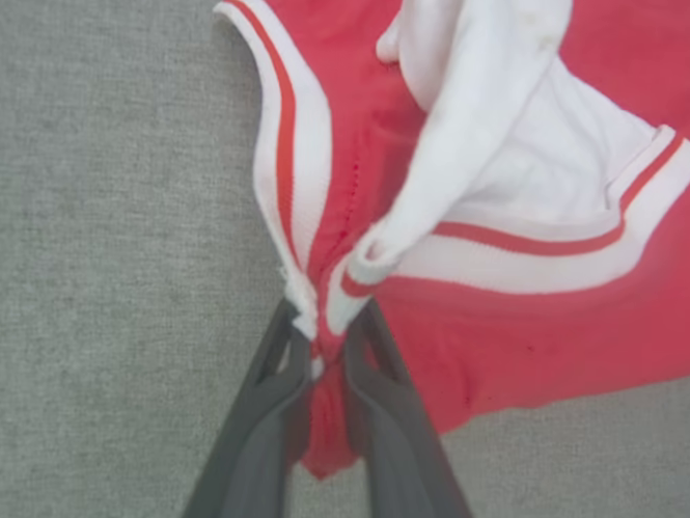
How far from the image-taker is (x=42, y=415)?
151 millimetres

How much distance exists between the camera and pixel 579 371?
199 millimetres

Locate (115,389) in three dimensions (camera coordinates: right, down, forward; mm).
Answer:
(-71, 41, 157)

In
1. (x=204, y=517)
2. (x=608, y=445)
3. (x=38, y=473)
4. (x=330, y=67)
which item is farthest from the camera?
(x=608, y=445)

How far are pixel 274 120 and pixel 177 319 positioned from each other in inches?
2.78

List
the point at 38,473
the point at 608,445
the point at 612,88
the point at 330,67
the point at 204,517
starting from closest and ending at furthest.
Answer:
1. the point at 204,517
2. the point at 38,473
3. the point at 330,67
4. the point at 608,445
5. the point at 612,88

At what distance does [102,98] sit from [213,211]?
0.180 feet

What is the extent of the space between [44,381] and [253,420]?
0.369 feet

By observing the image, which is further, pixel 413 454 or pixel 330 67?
pixel 330 67

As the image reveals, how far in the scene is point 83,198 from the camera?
0.166 m

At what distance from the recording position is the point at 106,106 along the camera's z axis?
17.5 centimetres

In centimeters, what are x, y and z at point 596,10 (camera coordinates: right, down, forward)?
(12.0, -11.9, 24.0)

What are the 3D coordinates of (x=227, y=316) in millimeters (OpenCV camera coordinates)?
(-39, 19, 170)

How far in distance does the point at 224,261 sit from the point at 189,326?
0.081 feet

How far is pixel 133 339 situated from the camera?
16.1cm

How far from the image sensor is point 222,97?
0.614 feet

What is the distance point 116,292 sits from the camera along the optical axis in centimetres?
16.2

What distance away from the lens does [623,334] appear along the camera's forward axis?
8.06 inches

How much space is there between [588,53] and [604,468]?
18.3 centimetres

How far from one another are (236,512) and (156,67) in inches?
6.60

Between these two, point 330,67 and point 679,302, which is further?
point 679,302

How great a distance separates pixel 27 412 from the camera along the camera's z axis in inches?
5.90

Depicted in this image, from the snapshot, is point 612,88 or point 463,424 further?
point 612,88
